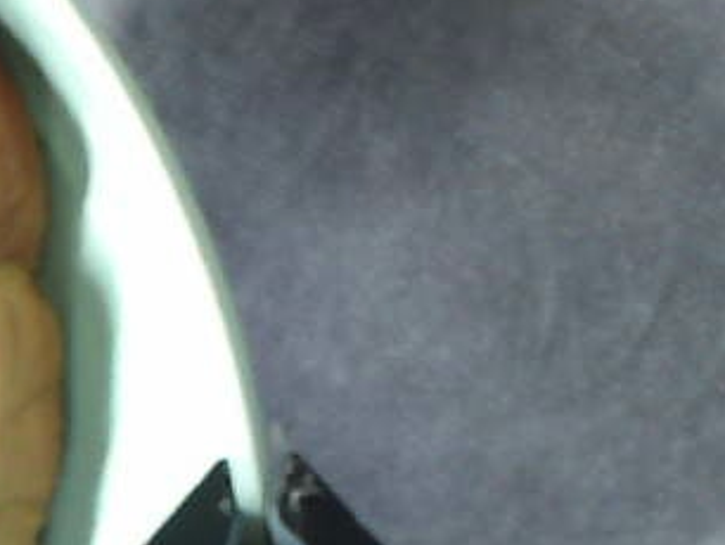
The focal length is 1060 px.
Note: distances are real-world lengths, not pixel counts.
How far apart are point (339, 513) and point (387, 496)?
0.135 metres

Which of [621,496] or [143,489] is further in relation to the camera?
[621,496]

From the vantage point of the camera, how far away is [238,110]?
0.265 meters

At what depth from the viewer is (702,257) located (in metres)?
0.232

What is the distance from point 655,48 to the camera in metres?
0.236

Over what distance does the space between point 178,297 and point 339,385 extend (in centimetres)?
11.5

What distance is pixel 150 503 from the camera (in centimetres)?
15.3

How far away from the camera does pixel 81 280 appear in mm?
155

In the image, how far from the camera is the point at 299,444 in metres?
0.256

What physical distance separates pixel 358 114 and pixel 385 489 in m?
0.089

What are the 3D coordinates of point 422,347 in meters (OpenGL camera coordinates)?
(0.014, -0.017, -0.249)

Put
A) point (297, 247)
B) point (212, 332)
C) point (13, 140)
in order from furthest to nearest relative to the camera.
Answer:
point (297, 247) > point (13, 140) > point (212, 332)

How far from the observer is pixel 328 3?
25.9 cm

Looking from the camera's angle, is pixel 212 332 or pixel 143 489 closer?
pixel 212 332

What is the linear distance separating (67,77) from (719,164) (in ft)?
0.467

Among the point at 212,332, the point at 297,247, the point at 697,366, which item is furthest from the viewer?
the point at 297,247

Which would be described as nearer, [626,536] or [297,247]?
[626,536]

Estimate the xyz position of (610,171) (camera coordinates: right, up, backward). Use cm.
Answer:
(5.3, 2.2, -23.8)

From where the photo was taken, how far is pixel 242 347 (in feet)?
0.385

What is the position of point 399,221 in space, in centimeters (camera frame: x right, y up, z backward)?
(0.9, 1.2, -25.3)

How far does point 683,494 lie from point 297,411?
0.087m

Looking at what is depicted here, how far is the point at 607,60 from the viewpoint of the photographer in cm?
24.0

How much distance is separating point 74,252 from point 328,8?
0.125 meters
